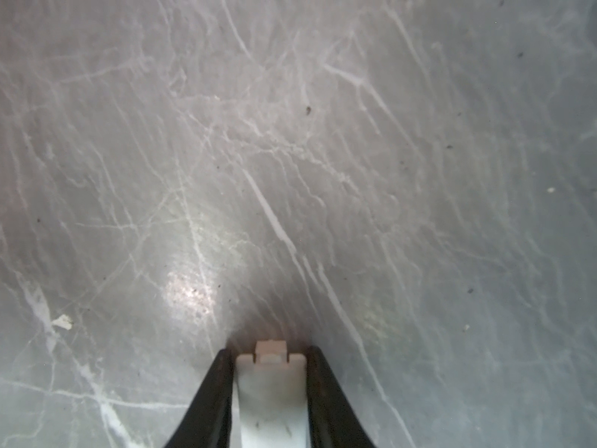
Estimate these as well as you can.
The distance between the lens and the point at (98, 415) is 9.8 centimeters.
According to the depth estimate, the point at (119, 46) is 7.6 centimeters from the camera.
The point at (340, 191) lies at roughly 8.9 centimeters from the camera.
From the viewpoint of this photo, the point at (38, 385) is 9.5 centimeters away.
